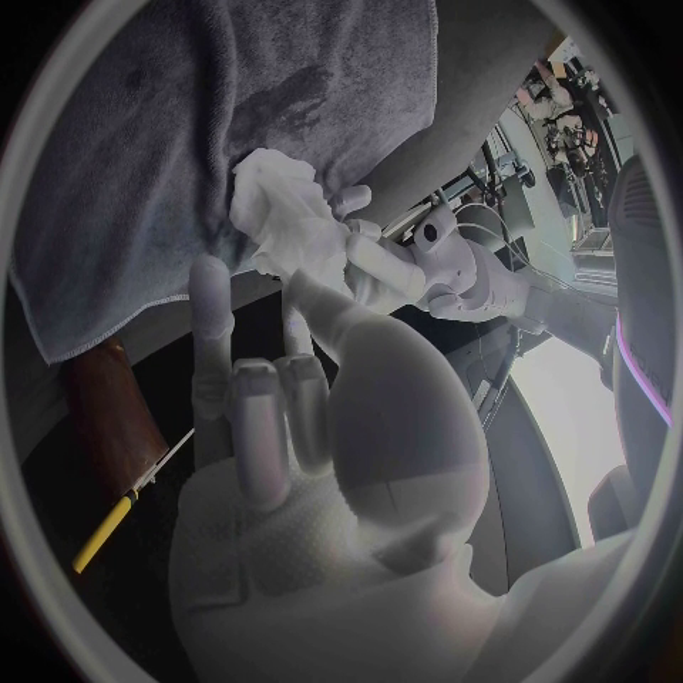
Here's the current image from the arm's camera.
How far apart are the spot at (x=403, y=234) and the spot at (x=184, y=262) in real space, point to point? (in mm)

about 1920 mm

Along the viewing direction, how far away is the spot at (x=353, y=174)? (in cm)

about 19.7 cm

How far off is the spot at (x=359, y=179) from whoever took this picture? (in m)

about 0.216 m

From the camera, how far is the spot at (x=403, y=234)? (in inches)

about 66.9 in

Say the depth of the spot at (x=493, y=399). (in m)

about 0.598 m

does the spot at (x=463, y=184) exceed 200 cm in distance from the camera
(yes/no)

no

